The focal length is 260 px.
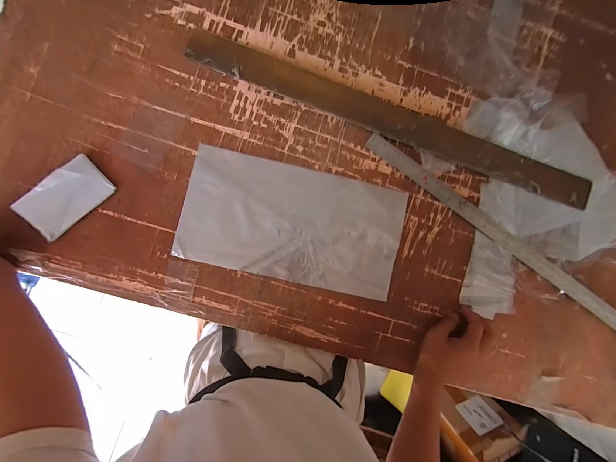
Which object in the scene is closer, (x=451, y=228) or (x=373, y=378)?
(x=451, y=228)

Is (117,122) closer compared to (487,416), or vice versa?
(117,122)

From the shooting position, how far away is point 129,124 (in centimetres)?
43.3

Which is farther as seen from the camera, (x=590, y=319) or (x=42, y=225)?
(x=590, y=319)

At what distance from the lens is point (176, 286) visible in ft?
1.400

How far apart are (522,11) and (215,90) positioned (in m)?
0.608

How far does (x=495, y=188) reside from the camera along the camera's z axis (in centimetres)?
48.0

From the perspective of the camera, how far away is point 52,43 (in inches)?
16.63

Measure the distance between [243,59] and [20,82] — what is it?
1.162 ft

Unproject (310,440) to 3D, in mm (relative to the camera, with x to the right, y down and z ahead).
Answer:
(2, 201, 250)

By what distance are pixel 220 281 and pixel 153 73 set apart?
1.194ft

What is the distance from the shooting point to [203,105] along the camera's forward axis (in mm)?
441

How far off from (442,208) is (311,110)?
0.971 ft

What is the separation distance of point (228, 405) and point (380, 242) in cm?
32.5

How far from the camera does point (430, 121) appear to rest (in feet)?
1.542

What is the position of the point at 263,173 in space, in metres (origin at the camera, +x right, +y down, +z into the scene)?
(-0.075, -0.096, 0.435)

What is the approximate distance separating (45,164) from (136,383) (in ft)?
4.374

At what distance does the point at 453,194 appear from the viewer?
0.468 meters

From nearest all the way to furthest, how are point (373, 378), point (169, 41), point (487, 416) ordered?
point (169, 41) → point (487, 416) → point (373, 378)

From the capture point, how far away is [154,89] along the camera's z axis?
0.435m

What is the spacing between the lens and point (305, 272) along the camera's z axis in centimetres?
45.0

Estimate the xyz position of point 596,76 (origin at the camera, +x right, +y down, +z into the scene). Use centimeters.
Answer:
(57.5, -30.9, 52.1)

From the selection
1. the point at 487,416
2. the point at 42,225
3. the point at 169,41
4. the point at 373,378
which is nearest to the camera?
the point at 42,225
